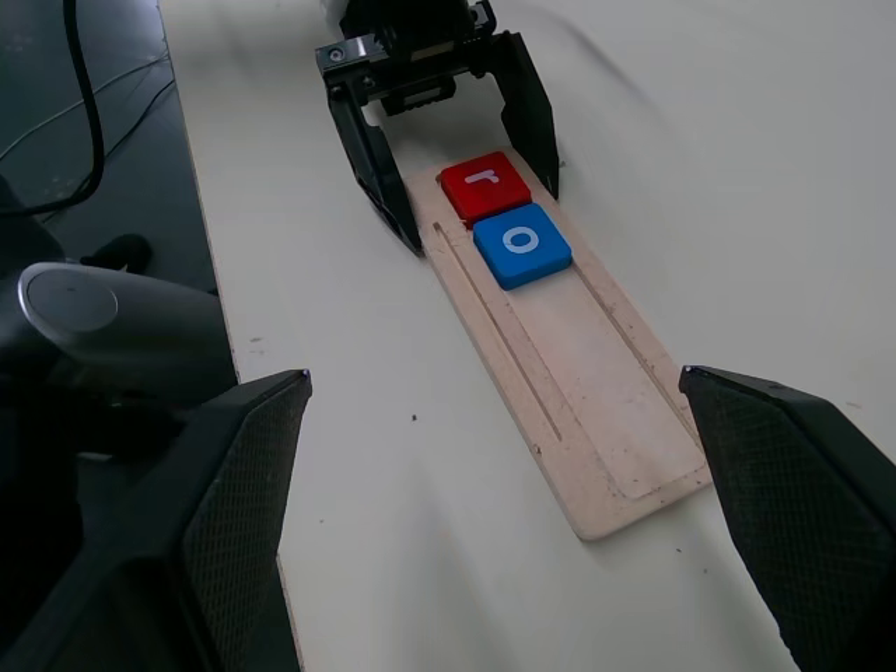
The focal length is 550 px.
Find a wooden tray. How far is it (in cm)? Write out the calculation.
Position in the image: (583, 374)
Edge pixels: (488, 368), (625, 296)
Size in pixels = √((625 - 488)² + (368 - 296)²) = 155 px
Physical size ≈ 6.2 cm
Depth = focal length · physical size / size in pixels = 550 · 6.2 / 155 = 22.0 cm
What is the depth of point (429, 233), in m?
0.24
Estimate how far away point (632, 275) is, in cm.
22.4
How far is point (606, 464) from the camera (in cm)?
18.4
